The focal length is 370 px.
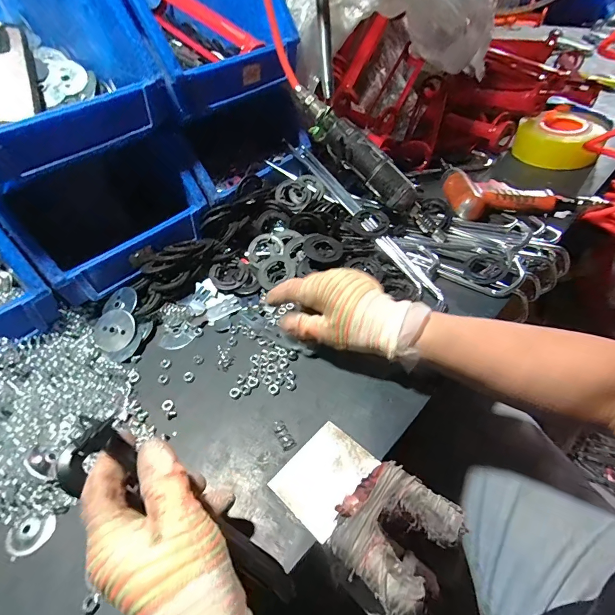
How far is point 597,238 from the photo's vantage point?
75.7 centimetres

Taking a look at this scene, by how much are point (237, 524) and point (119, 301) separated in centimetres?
27.7

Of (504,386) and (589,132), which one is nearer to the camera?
(504,386)

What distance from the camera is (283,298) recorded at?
35.9 centimetres

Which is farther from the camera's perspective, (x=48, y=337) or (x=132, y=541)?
(x=48, y=337)

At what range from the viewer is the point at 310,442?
0.317 metres

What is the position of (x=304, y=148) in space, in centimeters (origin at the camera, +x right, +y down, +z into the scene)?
(-0.5, -24.5, 56.3)

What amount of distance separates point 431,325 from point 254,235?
27.2cm

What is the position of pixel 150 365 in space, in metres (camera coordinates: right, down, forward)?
(-0.166, 0.062, 0.386)

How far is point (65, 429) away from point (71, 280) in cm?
15.4

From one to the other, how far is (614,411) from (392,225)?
12.31 inches

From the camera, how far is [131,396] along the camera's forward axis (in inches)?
14.17

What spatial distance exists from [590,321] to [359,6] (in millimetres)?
868

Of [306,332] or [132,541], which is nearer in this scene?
[132,541]

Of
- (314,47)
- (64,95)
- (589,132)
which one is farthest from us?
(589,132)

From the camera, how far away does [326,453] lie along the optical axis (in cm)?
30.8

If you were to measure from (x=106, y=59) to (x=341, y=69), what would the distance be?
447 mm

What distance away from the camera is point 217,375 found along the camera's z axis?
1.228 feet

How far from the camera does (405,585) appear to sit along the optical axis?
22.0 cm

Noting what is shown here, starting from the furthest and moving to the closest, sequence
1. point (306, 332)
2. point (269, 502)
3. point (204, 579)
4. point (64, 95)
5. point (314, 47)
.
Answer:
point (314, 47) → point (64, 95) → point (306, 332) → point (269, 502) → point (204, 579)

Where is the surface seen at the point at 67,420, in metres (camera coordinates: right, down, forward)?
(-0.221, 0.103, 0.335)

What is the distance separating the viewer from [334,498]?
280mm

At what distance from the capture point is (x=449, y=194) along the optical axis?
54.4 centimetres
